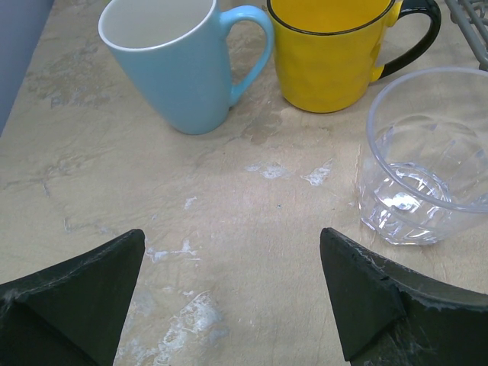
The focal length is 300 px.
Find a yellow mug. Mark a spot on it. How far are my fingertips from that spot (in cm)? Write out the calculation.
Where the fingertips would meet: at (231, 235), depth ≈ 14.8 cm
Yellow mug: at (328, 40), depth ≈ 19.1 cm
Forward = object depth - fingertip depth = 19.1 - 14.8 = 4.3 cm
Right of the fingertips ≈ 6.0 cm
Down from the fingertips ≈ -11.9 cm
Distance = √(forward² + right² + down²) = √(4.3² + 6.0² + (-11.9)²) = 14.0 cm
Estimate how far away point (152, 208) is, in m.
0.25
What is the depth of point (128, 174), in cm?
26.9
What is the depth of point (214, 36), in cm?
19.5
